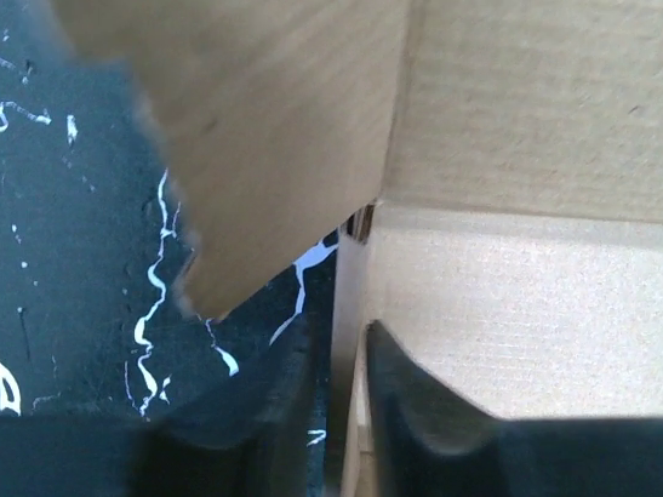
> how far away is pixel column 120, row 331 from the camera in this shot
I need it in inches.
Pixel column 120, row 331 sits about 7.0 in away.
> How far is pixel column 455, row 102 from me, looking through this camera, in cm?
It's 14.3 cm away.
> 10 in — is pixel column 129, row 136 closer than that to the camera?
yes
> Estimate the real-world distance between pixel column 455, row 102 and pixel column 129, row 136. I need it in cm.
Estimated: 9.3 cm.
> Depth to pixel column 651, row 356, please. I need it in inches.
Its depth is about 6.7 in.
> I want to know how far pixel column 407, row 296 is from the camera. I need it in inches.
It's roughly 6.5 in from the lens.
